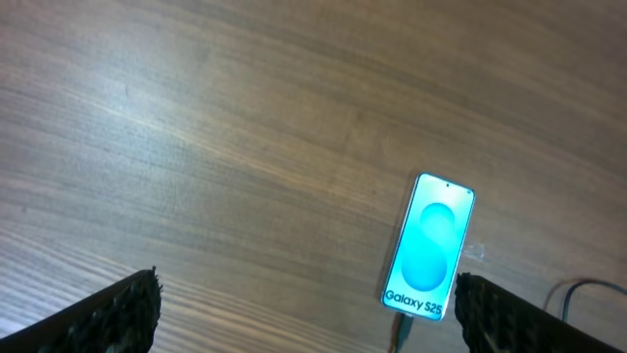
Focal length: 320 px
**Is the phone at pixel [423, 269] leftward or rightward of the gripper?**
I'm going with right.

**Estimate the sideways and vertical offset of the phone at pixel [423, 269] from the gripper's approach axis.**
It's 11.5 centimetres to the right and 16.0 centimetres down.

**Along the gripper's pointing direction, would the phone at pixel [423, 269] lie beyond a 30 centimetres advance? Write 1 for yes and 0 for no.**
0

